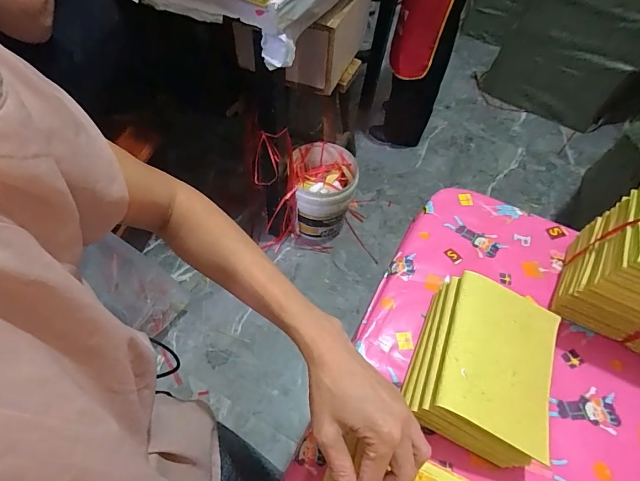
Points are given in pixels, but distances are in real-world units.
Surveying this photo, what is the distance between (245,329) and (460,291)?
3.003 ft

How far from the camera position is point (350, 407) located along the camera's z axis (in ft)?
0.941

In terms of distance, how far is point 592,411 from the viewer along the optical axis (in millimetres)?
420

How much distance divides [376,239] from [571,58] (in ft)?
3.426

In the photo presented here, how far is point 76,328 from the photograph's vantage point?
221mm

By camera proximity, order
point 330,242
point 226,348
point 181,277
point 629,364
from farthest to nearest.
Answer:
point 330,242 > point 181,277 > point 226,348 > point 629,364

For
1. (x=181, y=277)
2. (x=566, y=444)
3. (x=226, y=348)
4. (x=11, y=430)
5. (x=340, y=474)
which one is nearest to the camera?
(x=11, y=430)

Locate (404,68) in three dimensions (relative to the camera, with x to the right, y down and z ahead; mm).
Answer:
(317, -652, 1473)

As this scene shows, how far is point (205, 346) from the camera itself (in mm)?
1163

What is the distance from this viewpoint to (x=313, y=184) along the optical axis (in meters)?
1.300

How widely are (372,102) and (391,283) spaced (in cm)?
145.0

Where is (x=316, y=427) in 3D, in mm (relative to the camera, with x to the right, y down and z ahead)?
(-4, 150, 296)

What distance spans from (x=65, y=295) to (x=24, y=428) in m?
0.070

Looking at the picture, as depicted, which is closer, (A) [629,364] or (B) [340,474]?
(B) [340,474]

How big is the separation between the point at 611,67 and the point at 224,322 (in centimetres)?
170.7

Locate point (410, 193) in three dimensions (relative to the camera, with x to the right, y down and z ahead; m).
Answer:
(0.354, -0.185, 1.519)

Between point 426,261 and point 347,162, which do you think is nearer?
point 426,261

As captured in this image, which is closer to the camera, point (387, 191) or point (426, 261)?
point (426, 261)

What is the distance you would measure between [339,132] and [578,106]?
101.7cm

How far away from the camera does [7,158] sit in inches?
6.43

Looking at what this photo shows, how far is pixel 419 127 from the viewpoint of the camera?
1.723 meters

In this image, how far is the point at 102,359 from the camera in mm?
248

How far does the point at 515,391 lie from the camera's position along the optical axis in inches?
14.45
